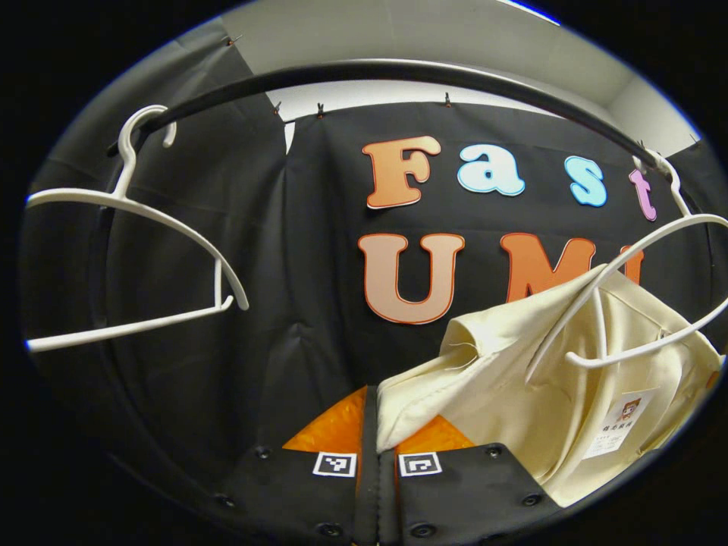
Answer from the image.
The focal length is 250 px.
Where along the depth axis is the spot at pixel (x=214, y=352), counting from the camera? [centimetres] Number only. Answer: 46.4
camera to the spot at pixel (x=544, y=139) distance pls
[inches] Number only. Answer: 24.8
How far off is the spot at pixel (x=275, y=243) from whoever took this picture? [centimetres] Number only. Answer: 77.4
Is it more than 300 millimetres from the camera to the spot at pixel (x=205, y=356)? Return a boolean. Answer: True
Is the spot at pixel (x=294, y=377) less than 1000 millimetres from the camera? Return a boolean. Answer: True
